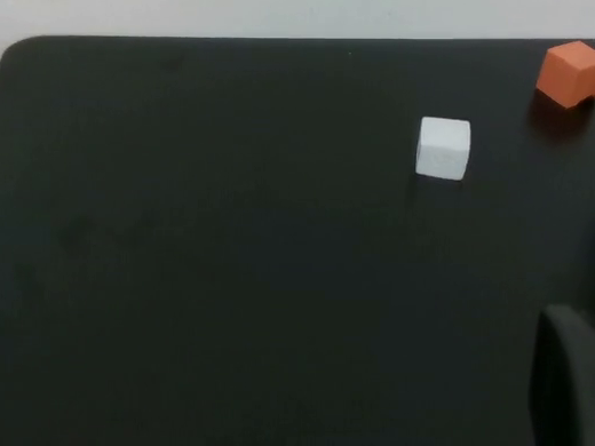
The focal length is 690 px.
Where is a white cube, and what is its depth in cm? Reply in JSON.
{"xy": [443, 151], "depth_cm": 46.6}
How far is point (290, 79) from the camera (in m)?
0.565
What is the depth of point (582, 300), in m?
0.399
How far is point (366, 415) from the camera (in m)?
0.330
